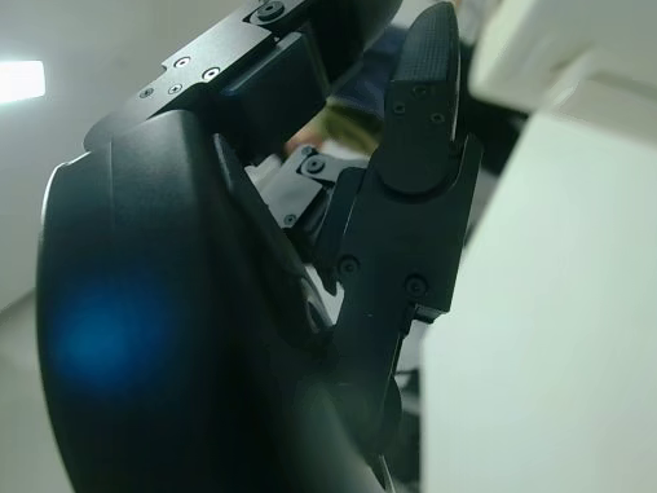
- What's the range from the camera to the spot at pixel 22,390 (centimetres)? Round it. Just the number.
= 222
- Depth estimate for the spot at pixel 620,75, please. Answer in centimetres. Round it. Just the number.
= 19
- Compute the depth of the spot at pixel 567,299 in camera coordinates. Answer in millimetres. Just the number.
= 370
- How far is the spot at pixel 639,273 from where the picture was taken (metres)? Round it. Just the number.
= 0.29
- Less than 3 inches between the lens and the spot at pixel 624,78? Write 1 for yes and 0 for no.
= 0
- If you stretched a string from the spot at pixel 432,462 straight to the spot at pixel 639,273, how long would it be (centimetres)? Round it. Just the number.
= 47
